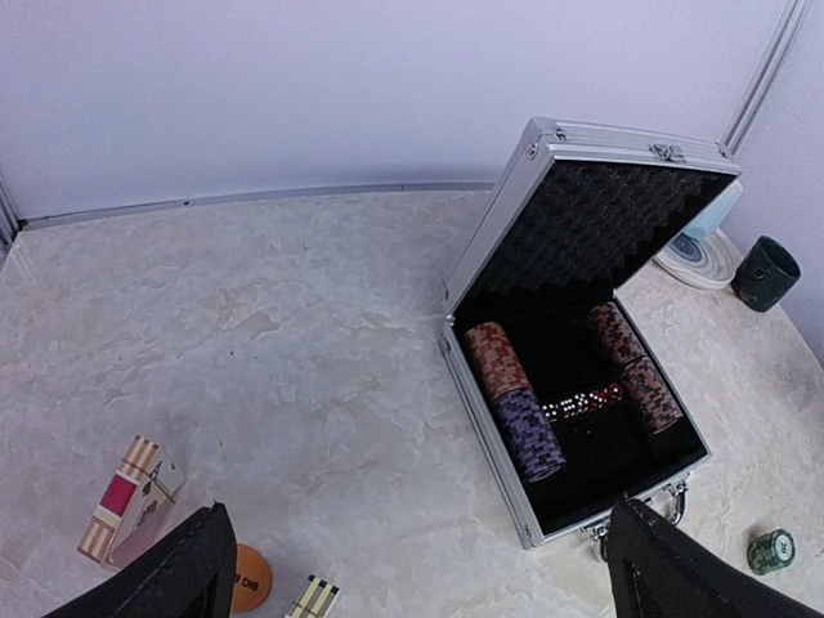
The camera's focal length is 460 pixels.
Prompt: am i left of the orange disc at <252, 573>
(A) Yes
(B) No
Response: B

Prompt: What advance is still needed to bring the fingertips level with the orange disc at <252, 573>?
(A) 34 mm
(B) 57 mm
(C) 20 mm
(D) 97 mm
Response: D

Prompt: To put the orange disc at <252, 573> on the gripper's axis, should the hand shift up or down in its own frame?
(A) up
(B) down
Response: B

